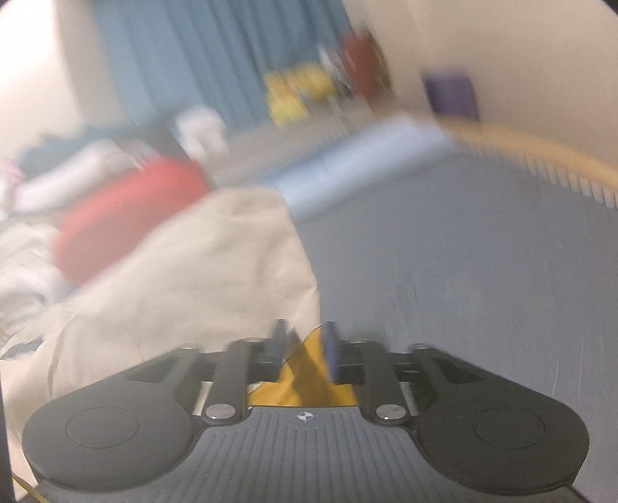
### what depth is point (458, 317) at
about 30.4 centimeters

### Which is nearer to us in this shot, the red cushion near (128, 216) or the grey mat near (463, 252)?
the grey mat

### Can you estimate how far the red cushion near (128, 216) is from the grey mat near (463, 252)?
about 84.6 centimeters

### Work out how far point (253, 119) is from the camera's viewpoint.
about 178.0 centimeters

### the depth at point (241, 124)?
about 177.3 centimeters

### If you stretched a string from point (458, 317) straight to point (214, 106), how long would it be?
about 193.9 centimeters

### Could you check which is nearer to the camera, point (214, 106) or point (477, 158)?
point (477, 158)

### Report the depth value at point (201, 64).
about 152.6 centimeters

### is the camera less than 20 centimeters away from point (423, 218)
no

